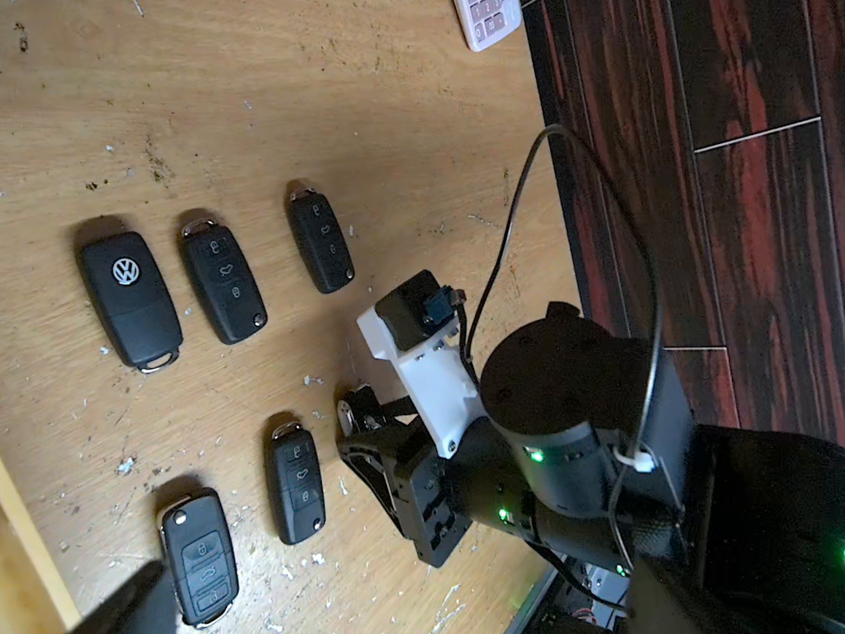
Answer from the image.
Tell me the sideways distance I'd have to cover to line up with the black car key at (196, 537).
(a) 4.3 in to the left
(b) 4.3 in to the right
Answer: a
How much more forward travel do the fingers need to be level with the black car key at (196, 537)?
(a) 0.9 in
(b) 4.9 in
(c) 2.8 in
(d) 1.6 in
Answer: b
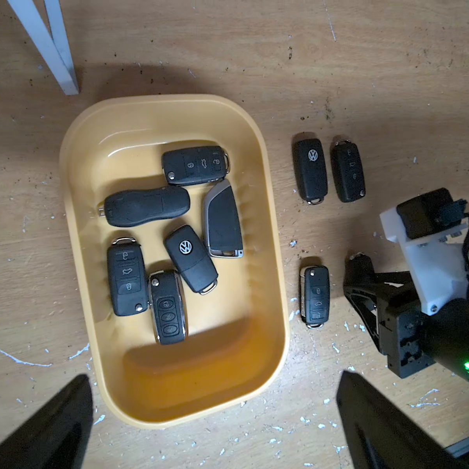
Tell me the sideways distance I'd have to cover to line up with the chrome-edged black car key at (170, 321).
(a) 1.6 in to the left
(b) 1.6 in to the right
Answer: a
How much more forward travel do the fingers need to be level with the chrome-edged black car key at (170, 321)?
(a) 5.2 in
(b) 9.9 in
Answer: a
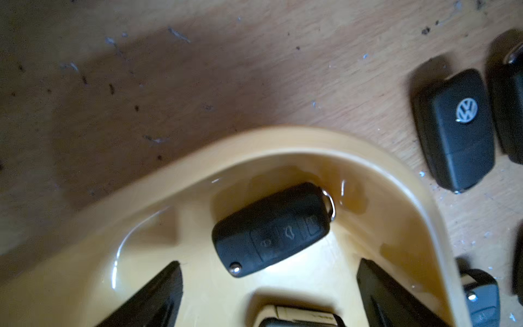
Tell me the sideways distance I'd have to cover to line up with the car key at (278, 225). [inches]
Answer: 0.2 in to the right
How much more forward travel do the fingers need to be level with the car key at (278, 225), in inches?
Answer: 0.3 in
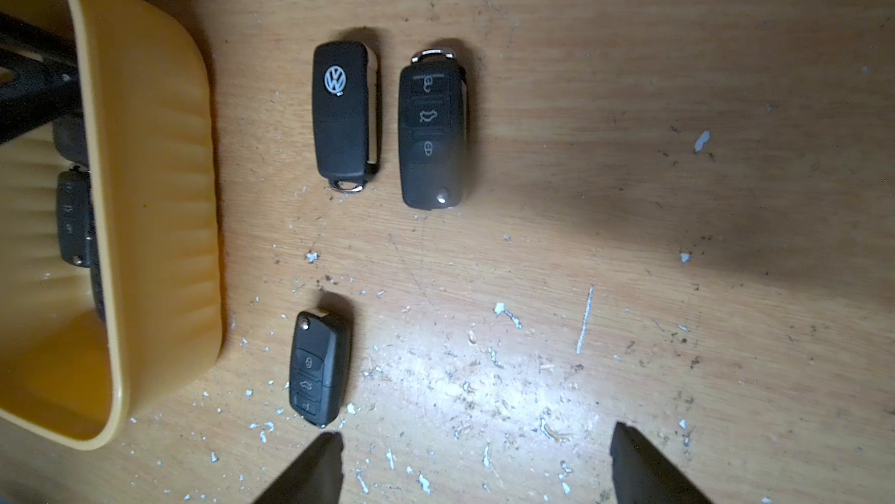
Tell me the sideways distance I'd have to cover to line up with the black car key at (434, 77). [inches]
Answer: 0.7 in to the left
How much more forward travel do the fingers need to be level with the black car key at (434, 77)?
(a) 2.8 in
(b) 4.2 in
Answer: b
